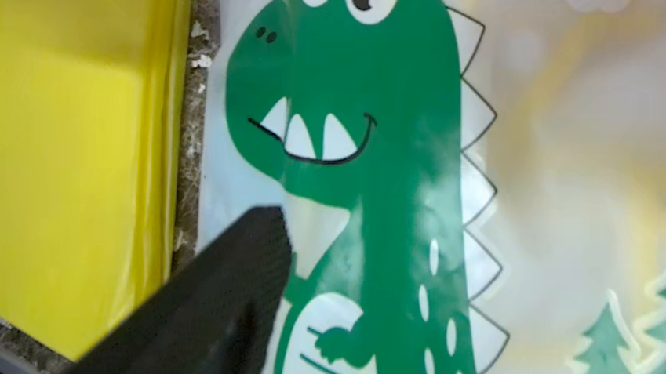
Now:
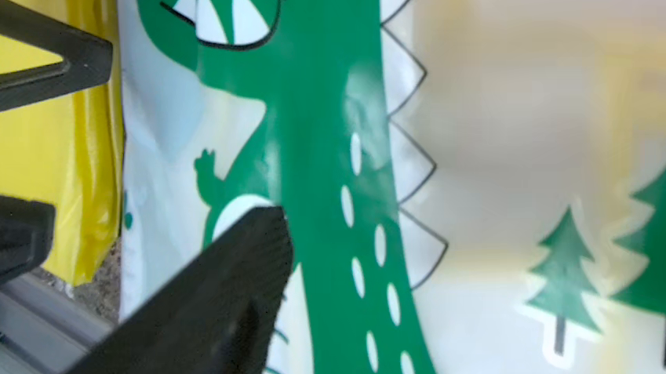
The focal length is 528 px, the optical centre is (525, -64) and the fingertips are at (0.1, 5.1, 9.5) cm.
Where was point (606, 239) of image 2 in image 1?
[638, 330]
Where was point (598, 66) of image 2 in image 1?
[629, 188]
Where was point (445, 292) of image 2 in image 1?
out of view
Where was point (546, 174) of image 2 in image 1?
[590, 275]
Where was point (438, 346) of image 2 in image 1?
out of view
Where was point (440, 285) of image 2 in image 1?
[501, 372]
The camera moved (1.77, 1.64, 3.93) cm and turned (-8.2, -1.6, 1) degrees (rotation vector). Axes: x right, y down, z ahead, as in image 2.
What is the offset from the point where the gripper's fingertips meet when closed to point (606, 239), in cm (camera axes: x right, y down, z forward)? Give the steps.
Match in image 1: (638, 330)
Lens distortion: small
Corrected for the turn = (638, 330) rotated by (8.2, 1.6, -1) degrees = (649, 223)
Shift in x = 649 - 606 = 43 px
Pixels from centre = 649 - 525 = 124 px
Depth = (focal length * move right - pixels from centre * move ahead) / shift = (528 * 1.77 - 124 * 3.93) / 43 = (934.56 - 487.32) / 43 = 447.24 / 43 = 10.4 cm
Right of the camera ~ 1.6 cm
Down from the camera ~ 5.6 cm
Offset = (right, down, depth) - fingertips = (1.6, 5.6, 10.4) - (0.1, 5.1, 9.5) = (1.5, 0.5, 0.9) cm
Between the fingers? maybe
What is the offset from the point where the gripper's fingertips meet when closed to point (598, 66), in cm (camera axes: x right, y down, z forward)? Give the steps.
Match in image 1: (629, 188)
Lens distortion: small
Corrected for the turn = (629, 188) rotated by (8.2, 1.6, -1) degrees = (642, 100)
Shift in x = 642 - 598 = 44 px
Pixels from centre = 642 - 525 = 117 px
Depth = (focal length * move right - pixels from centre * move ahead) / shift = (528 * 1.77 - 117 * 3.93) / 44 = (934.56 - 459.81) / 44 = 474.75 / 44 = 10.8 cm
Right of the camera ~ 1.5 cm
Down from the camera ~ 2.5 cm
Offset = (right, down, depth) - fingertips = (1.5, 2.5, 10.8) - (0.1, 5.1, 9.5) = (1.4, -2.6, 1.3) cm
Between the fingers? no
